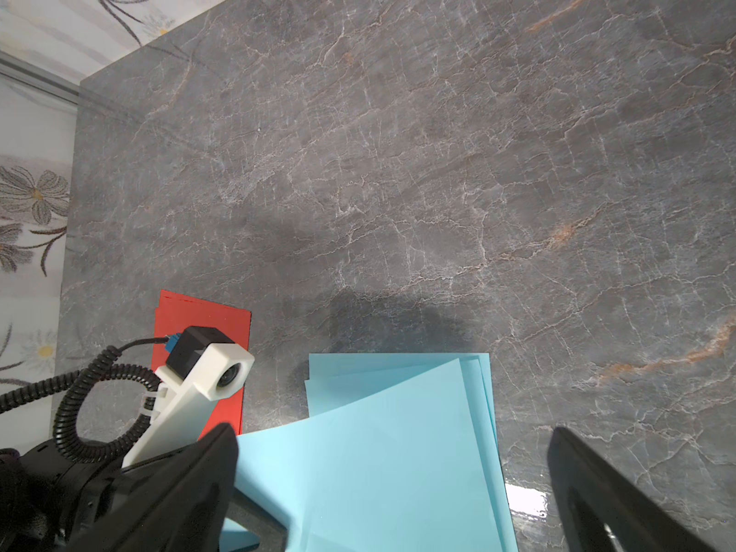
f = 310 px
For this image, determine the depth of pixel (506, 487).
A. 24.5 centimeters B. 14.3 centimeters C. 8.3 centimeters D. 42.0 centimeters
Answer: A. 24.5 centimeters
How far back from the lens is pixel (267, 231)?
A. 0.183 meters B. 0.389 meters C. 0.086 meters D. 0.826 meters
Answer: B. 0.389 meters
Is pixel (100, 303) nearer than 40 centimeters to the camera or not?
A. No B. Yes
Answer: A. No
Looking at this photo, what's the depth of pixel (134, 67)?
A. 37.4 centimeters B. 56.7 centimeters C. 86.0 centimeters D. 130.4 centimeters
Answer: B. 56.7 centimeters
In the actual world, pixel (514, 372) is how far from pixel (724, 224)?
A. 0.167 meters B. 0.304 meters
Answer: A. 0.167 meters
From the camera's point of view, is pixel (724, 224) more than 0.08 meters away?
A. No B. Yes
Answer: B. Yes
